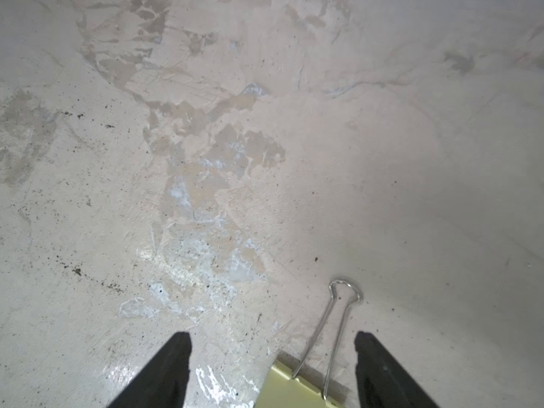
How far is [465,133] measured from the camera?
0.597 feet

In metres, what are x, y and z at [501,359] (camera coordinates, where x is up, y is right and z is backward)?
(-0.089, 0.141, -0.152)

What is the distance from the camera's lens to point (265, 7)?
0.230m

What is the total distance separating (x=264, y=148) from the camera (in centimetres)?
20.2

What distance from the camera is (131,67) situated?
9.35 inches

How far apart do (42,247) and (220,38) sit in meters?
0.230

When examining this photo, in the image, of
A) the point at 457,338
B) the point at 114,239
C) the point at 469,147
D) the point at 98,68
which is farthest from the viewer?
the point at 98,68

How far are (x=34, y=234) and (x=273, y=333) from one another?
218 mm

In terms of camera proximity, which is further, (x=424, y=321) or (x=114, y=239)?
(x=114, y=239)

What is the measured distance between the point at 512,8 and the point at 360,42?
0.385 feet

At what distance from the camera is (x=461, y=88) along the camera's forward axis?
0.189 m

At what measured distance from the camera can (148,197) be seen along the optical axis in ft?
0.681

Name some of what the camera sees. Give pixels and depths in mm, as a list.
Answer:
- yellow clip (299,402): 162 mm

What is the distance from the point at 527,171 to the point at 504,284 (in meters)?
0.075

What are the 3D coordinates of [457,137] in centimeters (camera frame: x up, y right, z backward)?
(4.5, 13.5, -18.2)

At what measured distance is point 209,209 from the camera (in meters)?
0.198

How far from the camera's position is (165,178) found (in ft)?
0.686
